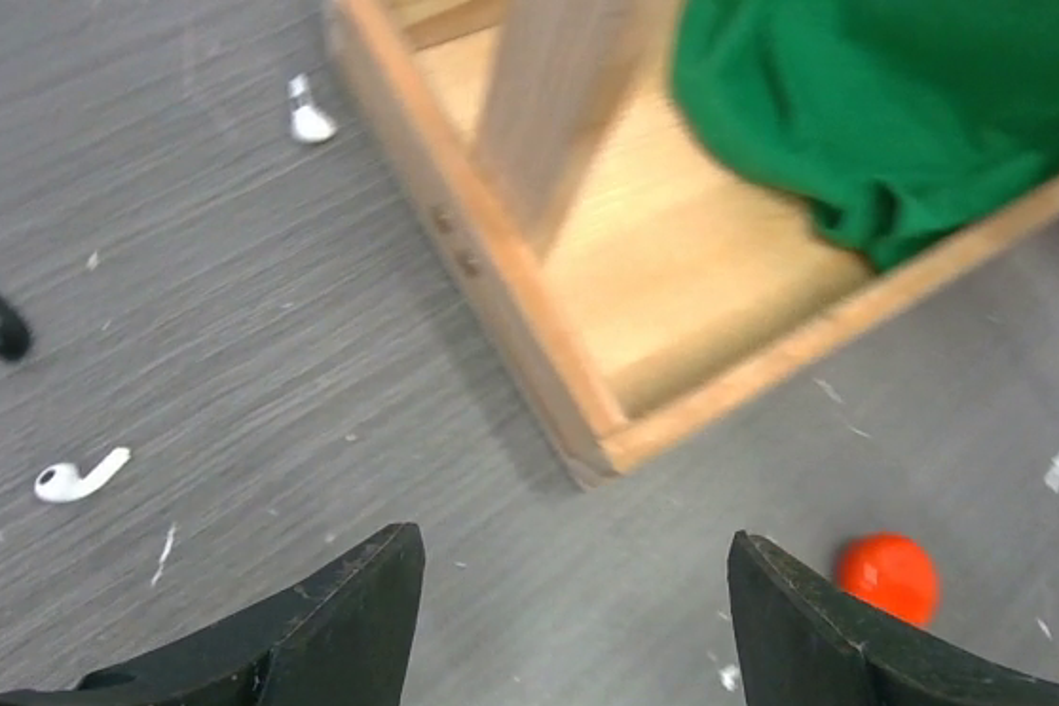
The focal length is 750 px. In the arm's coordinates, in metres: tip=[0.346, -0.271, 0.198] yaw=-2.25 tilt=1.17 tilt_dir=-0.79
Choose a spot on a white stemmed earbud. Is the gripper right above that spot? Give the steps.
White stemmed earbud: pixel (57, 484)
Spot straight below the gripper: (469, 606)
Offset right in the image ≈ -0.154 m
Offset up in the image ≈ 0.039 m
Image right, in the arm's axes = (cos(yaw), sin(yaw)) = (cos(-2.25), sin(-2.25)) = (-0.628, -0.778)
Image up, in the arm's axes = (-sin(yaw), cos(yaw)) = (0.778, -0.628)
Move = offset right × image right + offset up × image up = -0.154 × (-0.628, -0.778) + 0.039 × (0.778, -0.628) = (0.127, 0.095) m
New position = tip + move = (0.346, -0.271) + (0.127, 0.095) = (0.473, -0.176) m
Distance to move = √(0.127² + 0.095²) = 0.159 m
Lined up (within 0.02 m)? 0.159 ≥ 0.02, so no
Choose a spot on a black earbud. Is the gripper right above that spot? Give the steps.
Black earbud: pixel (6, 336)
Spot straight below the gripper: (469, 606)
Offset right in the image ≈ -0.178 m
Offset up in the image ≈ 0.092 m
Image right, in the arm's axes = (cos(yaw), sin(yaw)) = (cos(-2.25), sin(-2.25)) = (-0.628, -0.778)
Image up, in the arm's axes = (-sin(yaw), cos(yaw)) = (0.778, -0.628)
Move = offset right × image right + offset up × image up = -0.178 × (-0.628, -0.778) + 0.092 × (0.778, -0.628) = (0.183, 0.081) m
New position = tip + move = (0.346, -0.271) + (0.183, 0.081) = (0.529, -0.190) m
Distance to move = √(0.183² + 0.081²) = 0.200 m
Lined up (within 0.02 m)? 0.200 ≥ 0.02, so no
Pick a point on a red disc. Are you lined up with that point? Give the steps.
Red disc: pixel (883, 570)
Spot straight below the gripper: (469, 606)
Offset right in the image ≈ 0.188 m
Offset up in the image ≈ 0.021 m
Image right, in the arm's axes = (cos(yaw), sin(yaw)) = (cos(-2.25), sin(-2.25)) = (-0.628, -0.778)
Image up, in the arm's axes = (-sin(yaw), cos(yaw)) = (0.778, -0.628)
Move = offset right × image right + offset up × image up = 0.188 × (-0.628, -0.778) + 0.021 × (0.778, -0.628) = (-0.102, -0.159) m
New position = tip + move = (0.346, -0.271) + (-0.102, -0.159) = (0.244, -0.430) m
Distance to move = √((-0.102)² + (-0.159)²) = 0.189 m
Lined up (within 0.02 m)? 0.189 ≥ 0.02, so no
